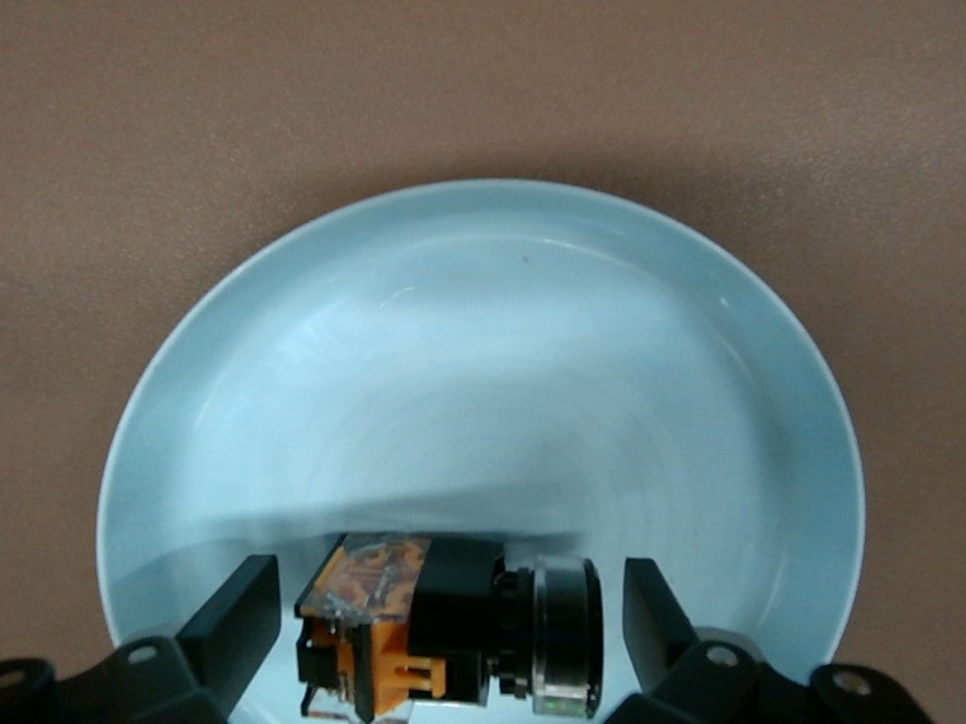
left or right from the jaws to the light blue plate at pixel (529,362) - Right.
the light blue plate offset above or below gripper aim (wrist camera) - 2.6 inches up.
